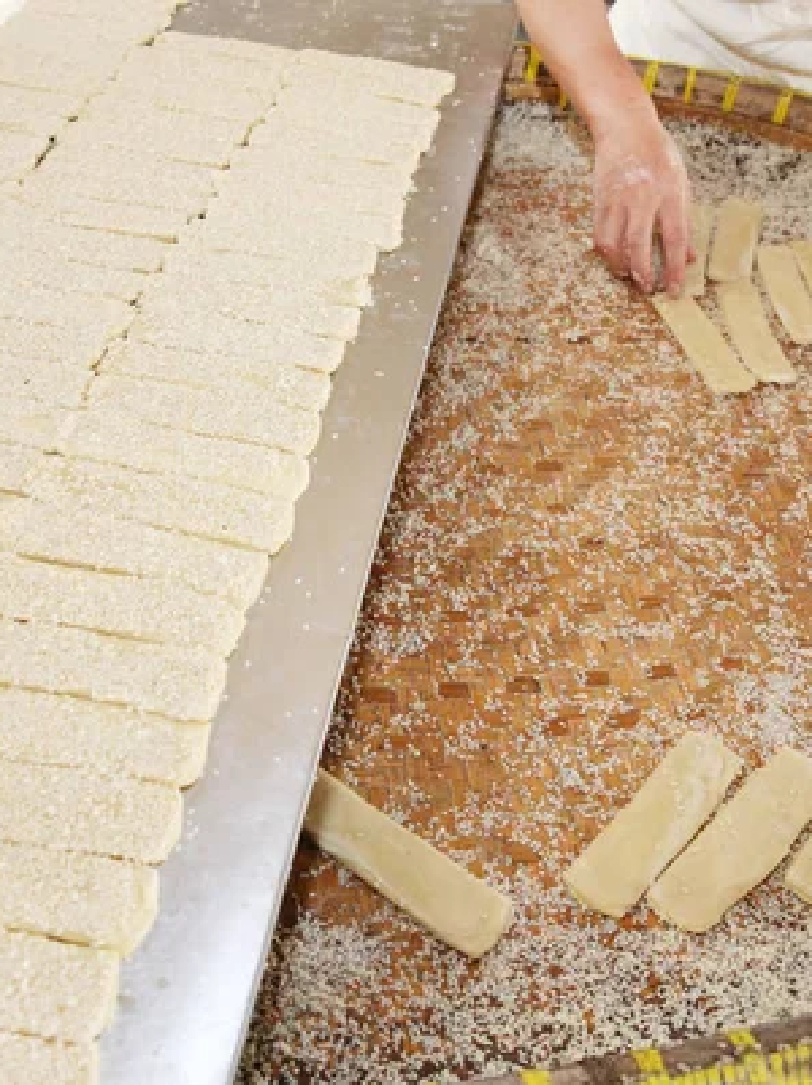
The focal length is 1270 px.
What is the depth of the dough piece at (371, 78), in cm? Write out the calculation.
Opposite edges: (292, 66), (453, 90)
Real size ≈ 12.1 cm
Size in pixels = √((453 - 292)² + (90 - 66)²) = 163 px
Depth = focal length · real size / size in pixels = 1270 · 12.1 / 163 = 94.3 cm
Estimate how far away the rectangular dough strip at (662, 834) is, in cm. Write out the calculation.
Opposite edges: (722, 741), (583, 905)
Real size ≈ 10.5 cm
Size in pixels = √((722 - 583)² + (905 - 741)²) = 215 px
Depth = focal length · real size / size in pixels = 1270 · 10.5 / 215 = 62.0 cm
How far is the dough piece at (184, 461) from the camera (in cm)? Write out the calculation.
Opposite edges: (67, 431), (306, 478)
Real size ≈ 12.6 cm
Size in pixels = √((306 - 67)² + (478 - 431)²) = 244 px
Depth = focal length · real size / size in pixels = 1270 · 12.6 / 244 = 65.6 cm
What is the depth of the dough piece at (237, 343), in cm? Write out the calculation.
Opposite edges: (133, 322), (343, 357)
Real size ≈ 12.1 cm
Size in pixels = √((343 - 133)² + (357 - 322)²) = 213 px
Depth = focal length · real size / size in pixels = 1270 · 12.1 / 213 = 72.1 cm
